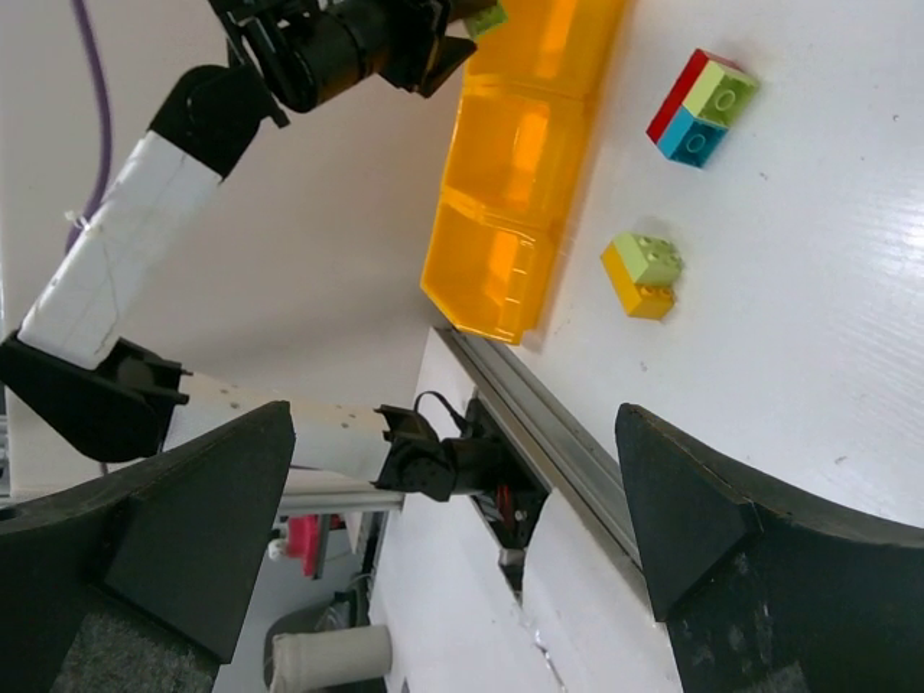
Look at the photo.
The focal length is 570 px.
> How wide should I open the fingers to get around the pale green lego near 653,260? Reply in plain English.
The span of the pale green lego near 653,260 from edge to edge is 1.7 inches.
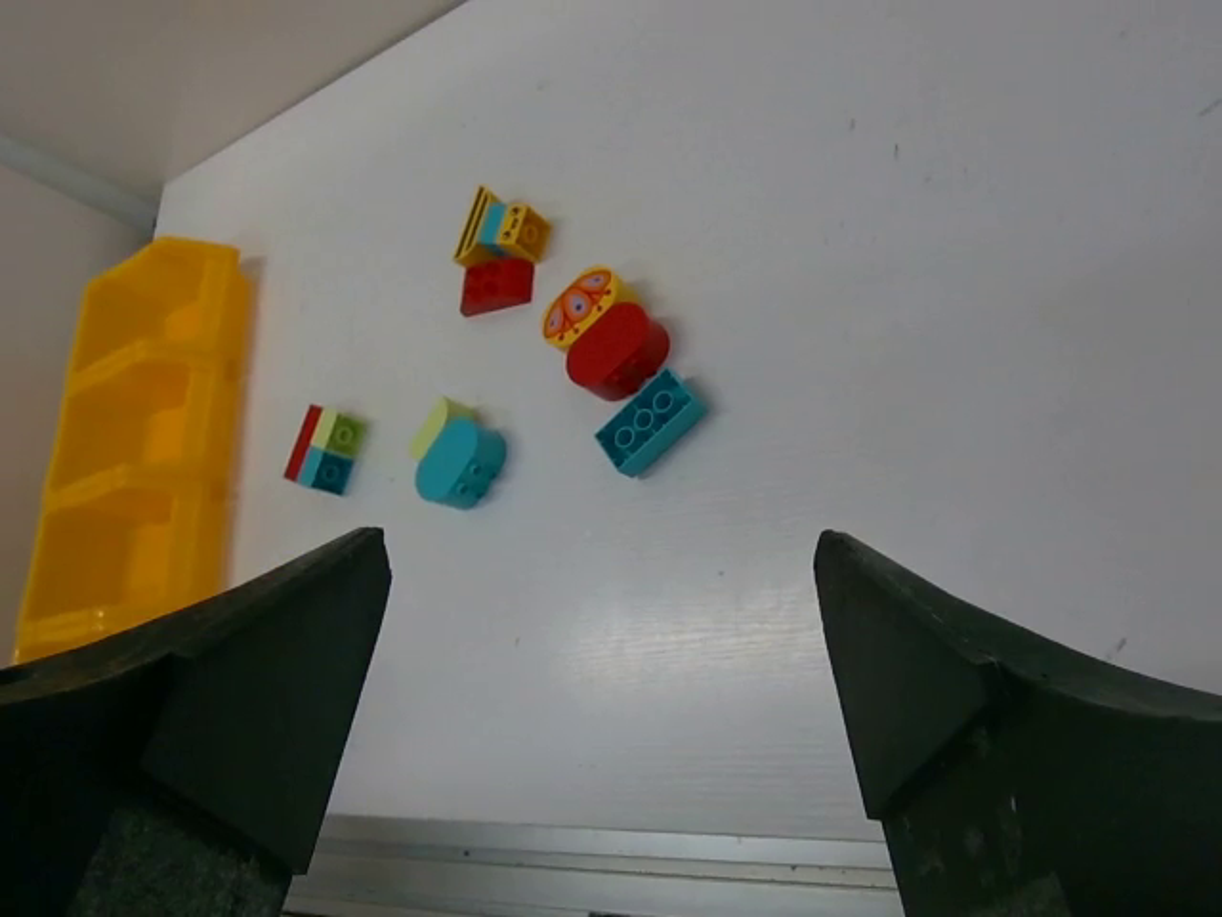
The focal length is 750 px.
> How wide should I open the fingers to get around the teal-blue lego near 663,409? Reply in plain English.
The span of the teal-blue lego near 663,409 from edge to edge is 1.5 inches.
